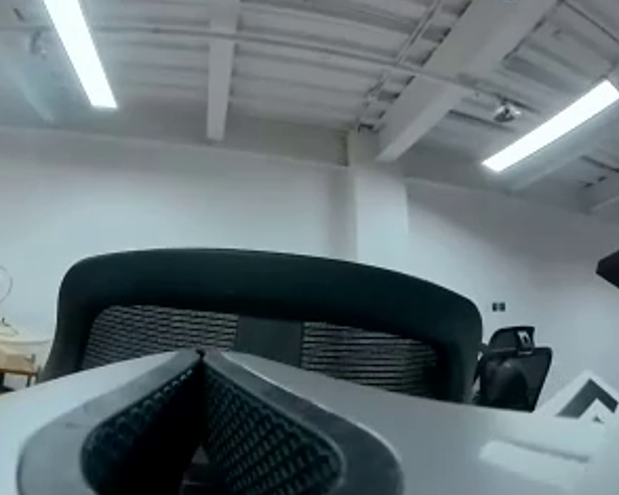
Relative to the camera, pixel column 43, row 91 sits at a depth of 1.86m.
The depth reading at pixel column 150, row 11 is 1.54m.
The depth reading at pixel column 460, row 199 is 3.48m.
